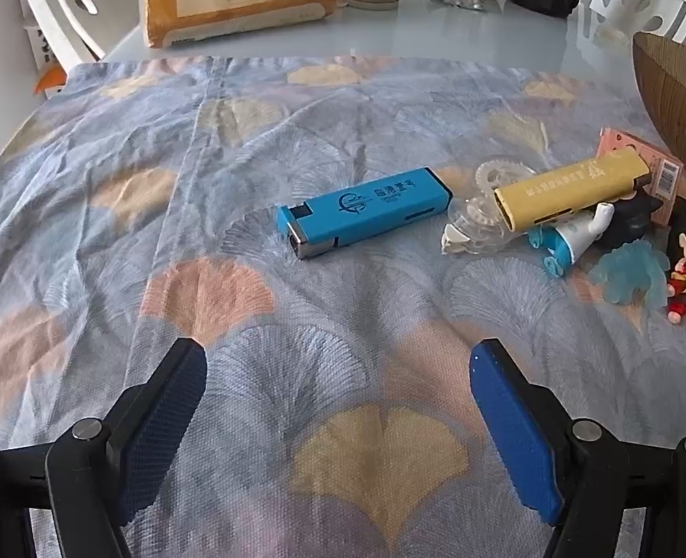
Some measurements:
nearer the camera? pixel 418,103 or pixel 328,539
Answer:
pixel 328,539
is the camera less than 36 centimetres away from pixel 534,166
Answer yes or no.
Answer:
yes
distance from camera to pixel 561,148?
Answer:
24.6 centimetres
Give me the range from the camera to pixel 294,231.
Answer:
17.0 centimetres
depth of pixel 87,507
Answer:
5.3 centimetres
Let me know the depth of pixel 83,68.
Answer:
27.9 centimetres
